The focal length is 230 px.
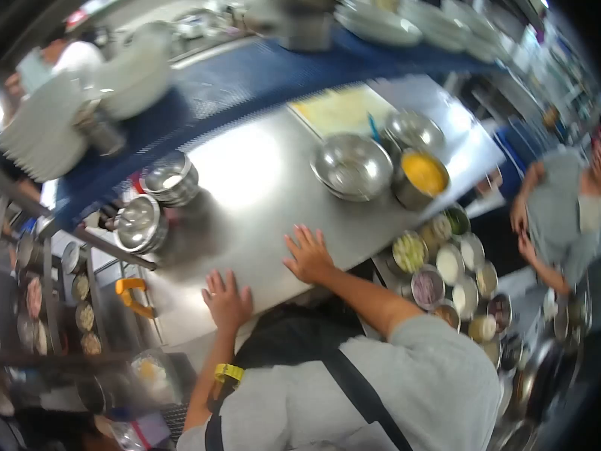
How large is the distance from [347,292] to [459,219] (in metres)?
0.561

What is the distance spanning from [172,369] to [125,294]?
73.0 cm

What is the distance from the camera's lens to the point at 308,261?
0.596 metres

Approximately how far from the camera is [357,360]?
0.217 meters

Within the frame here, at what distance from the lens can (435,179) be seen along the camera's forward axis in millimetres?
652

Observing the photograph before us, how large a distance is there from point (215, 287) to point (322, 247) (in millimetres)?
311

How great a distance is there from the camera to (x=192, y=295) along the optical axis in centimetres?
61.2

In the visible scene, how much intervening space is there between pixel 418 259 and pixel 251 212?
55.1cm

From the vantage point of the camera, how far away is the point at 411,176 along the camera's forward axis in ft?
2.110

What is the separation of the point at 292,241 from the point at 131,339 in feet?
4.127

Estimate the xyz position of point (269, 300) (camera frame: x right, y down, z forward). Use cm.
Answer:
(-8.1, 20.3, 59.2)

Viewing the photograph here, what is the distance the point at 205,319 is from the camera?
1.934ft

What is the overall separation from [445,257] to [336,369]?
2.018 feet

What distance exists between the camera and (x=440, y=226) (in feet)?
1.888

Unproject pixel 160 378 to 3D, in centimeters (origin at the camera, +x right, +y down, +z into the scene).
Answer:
(-69.6, 79.6, 82.0)

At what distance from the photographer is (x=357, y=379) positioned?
193 millimetres

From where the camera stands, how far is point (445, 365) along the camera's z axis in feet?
0.534

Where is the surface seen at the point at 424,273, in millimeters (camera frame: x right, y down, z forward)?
(404, 151, 655)
